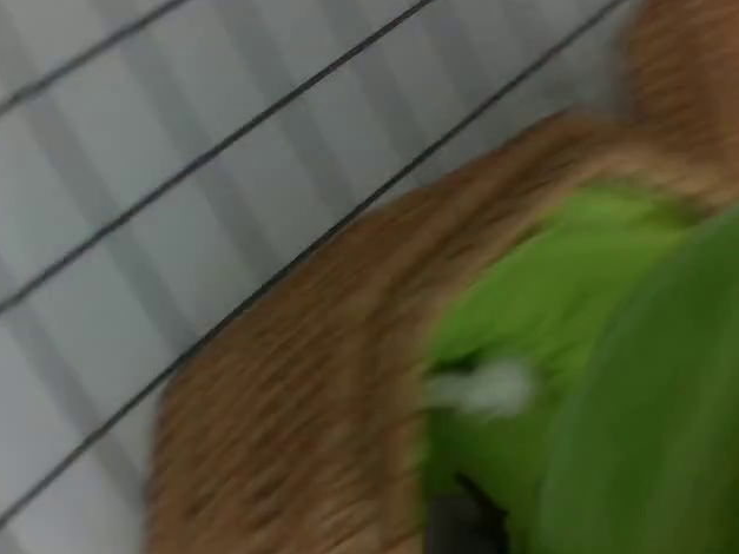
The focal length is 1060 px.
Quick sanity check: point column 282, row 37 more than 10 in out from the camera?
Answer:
yes
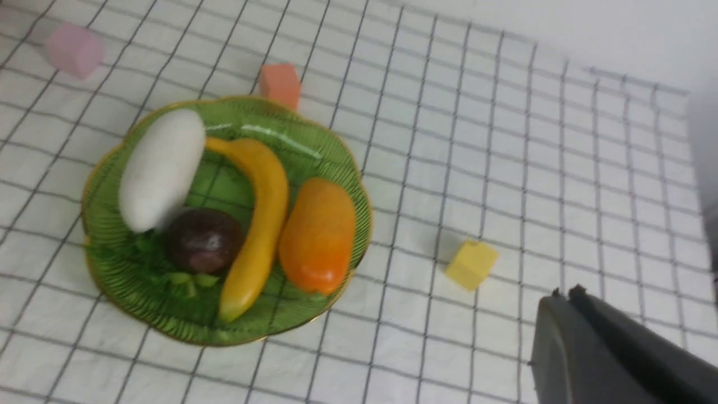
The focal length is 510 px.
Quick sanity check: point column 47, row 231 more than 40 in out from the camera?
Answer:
no
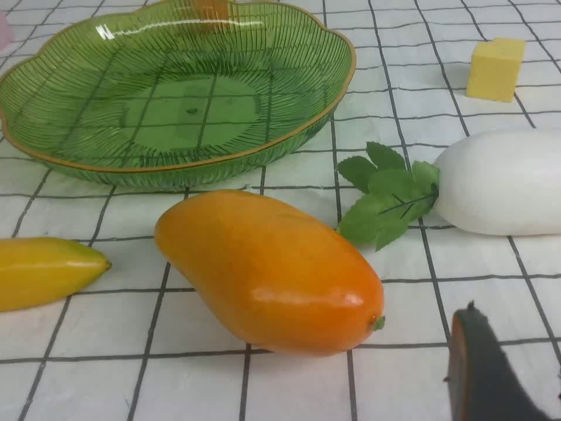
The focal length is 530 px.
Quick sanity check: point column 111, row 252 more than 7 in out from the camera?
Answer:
yes
